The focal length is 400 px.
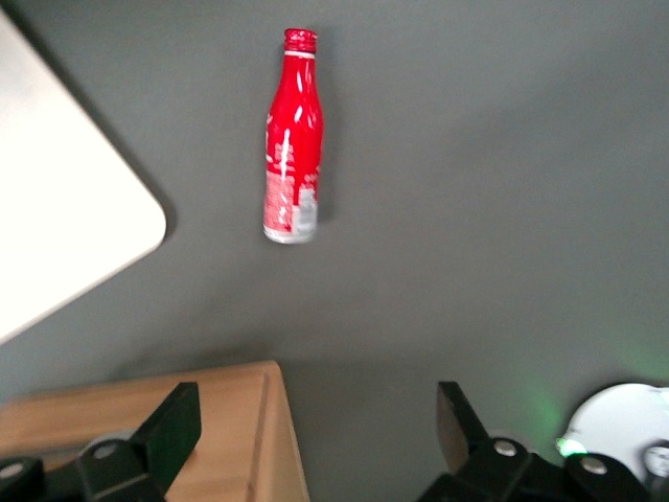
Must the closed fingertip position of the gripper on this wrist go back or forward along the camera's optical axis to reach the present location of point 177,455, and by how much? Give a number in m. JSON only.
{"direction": "back", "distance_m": 0.033}

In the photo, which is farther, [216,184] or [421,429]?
[421,429]

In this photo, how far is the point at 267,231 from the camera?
0.394 meters

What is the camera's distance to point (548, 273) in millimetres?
480

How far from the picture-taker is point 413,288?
0.469 metres

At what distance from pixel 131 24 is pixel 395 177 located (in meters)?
0.275

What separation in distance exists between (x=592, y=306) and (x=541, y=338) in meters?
0.073

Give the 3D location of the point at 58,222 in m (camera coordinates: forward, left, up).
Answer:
(0.395, 0.279, 0.029)

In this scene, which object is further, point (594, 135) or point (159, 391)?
point (159, 391)

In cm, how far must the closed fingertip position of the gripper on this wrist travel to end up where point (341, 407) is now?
40.0

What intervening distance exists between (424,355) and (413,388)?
5.3 centimetres

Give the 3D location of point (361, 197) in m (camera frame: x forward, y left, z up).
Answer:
(0.422, -0.023, 0.057)

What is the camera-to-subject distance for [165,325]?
17.91 inches

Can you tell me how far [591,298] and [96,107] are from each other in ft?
1.922

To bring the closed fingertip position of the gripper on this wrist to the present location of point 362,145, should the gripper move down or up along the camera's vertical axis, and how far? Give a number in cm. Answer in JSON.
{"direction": "up", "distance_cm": 15.9}

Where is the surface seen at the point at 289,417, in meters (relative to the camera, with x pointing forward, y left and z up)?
(0.497, 0.062, -0.206)

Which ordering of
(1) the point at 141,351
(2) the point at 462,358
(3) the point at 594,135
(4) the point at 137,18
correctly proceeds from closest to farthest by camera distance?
(4) the point at 137,18, (3) the point at 594,135, (1) the point at 141,351, (2) the point at 462,358

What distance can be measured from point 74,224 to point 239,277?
0.170 meters

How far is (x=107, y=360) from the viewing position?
1.523 ft

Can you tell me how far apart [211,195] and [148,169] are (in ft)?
0.206

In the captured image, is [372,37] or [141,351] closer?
[372,37]

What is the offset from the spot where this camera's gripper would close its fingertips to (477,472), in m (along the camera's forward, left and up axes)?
(-0.069, -0.039, 0.006)

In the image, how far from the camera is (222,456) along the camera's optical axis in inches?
14.52

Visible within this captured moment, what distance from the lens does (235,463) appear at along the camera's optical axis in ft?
1.179

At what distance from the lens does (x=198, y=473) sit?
354mm

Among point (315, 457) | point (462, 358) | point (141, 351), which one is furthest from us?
point (315, 457)

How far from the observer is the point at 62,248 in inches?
16.00
